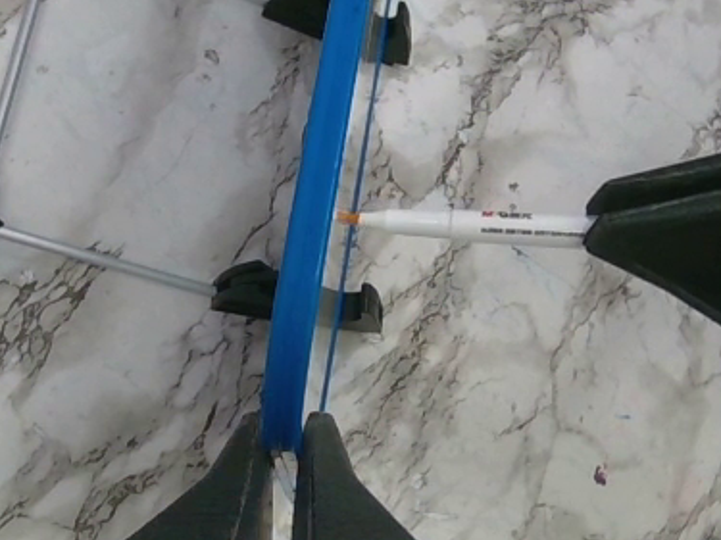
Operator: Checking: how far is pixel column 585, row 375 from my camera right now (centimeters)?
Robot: 38.9cm
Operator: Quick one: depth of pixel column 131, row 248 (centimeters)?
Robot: 30.4cm
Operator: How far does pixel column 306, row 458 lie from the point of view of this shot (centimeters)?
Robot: 11.7cm
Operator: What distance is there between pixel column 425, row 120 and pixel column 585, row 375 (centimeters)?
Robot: 15.4cm
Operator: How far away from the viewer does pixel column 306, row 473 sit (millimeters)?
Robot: 109mm
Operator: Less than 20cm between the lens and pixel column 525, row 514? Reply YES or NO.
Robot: NO
